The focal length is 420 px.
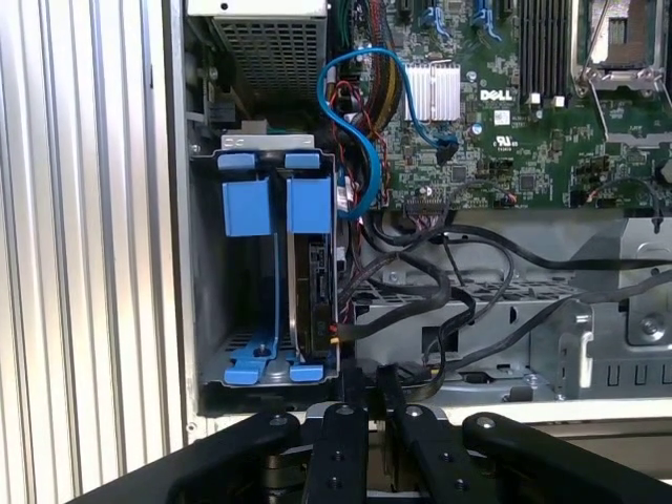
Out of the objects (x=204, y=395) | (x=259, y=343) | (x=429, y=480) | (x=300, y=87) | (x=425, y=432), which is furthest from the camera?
(x=300, y=87)

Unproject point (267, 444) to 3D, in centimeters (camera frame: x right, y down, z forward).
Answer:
(-1.6, 4.5, 10.0)

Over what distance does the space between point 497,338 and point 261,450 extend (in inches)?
8.30

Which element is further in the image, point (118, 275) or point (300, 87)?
point (118, 275)

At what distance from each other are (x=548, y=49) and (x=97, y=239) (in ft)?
1.324

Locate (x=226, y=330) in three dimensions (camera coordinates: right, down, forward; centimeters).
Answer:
(-7.0, 4.7, 26.9)

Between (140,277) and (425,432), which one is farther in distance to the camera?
(140,277)

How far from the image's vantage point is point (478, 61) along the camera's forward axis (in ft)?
1.092

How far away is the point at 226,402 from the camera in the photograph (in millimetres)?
201

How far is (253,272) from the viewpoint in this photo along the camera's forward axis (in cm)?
34.6

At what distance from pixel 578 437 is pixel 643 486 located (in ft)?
0.482

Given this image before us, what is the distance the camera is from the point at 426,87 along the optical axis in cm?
32.7

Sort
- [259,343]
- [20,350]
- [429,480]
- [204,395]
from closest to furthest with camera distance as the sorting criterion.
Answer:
[429,480]
[204,395]
[259,343]
[20,350]

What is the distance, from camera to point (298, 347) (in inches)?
8.34

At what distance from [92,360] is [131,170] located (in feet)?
0.541

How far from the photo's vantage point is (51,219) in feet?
1.122

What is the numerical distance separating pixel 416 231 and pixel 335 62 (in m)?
0.153

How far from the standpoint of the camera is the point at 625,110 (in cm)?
34.5

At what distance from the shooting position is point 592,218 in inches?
14.25

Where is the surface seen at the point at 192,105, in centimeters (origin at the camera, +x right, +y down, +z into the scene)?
(-7.1, -7.6, 20.7)

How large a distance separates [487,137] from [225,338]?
0.258 meters

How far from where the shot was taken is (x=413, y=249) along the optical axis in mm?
342

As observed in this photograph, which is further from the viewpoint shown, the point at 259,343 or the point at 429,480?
the point at 259,343
